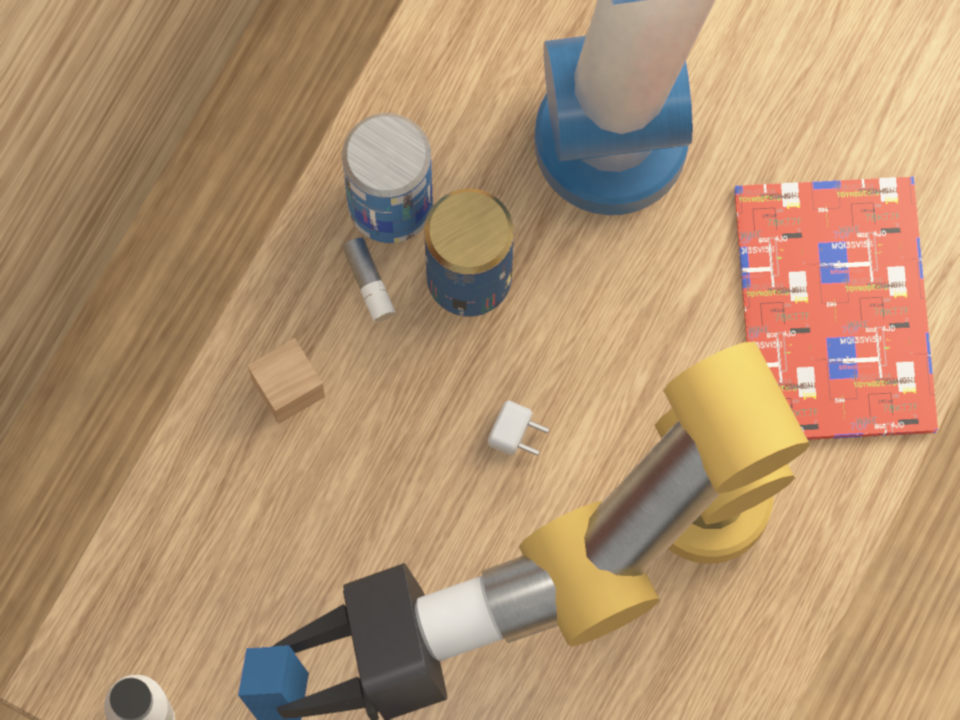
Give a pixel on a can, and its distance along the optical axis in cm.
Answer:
(469, 252), 230.9 cm

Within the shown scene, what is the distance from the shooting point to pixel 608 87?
2.161m

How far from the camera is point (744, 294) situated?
2.419 meters

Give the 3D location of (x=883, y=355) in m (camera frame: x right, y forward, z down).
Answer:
(0.308, 2.405, -0.003)

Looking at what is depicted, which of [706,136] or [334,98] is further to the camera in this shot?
[334,98]

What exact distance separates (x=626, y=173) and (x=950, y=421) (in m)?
0.840

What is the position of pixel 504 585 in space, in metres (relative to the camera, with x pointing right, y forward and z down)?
(0.017, 2.190, 0.157)

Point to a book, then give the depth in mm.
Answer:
[839, 303], 2416 mm

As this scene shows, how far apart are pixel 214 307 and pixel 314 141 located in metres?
0.203

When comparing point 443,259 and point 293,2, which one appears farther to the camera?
point 293,2

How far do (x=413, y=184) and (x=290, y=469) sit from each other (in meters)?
0.242

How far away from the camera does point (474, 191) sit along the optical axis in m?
2.322

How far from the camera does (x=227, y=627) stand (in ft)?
7.737

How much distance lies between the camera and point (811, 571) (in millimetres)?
2370

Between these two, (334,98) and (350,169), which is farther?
(334,98)

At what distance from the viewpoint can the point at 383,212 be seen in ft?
7.741

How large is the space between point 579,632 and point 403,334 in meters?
0.346

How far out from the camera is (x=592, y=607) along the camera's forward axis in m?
2.167

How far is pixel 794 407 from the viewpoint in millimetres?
2394
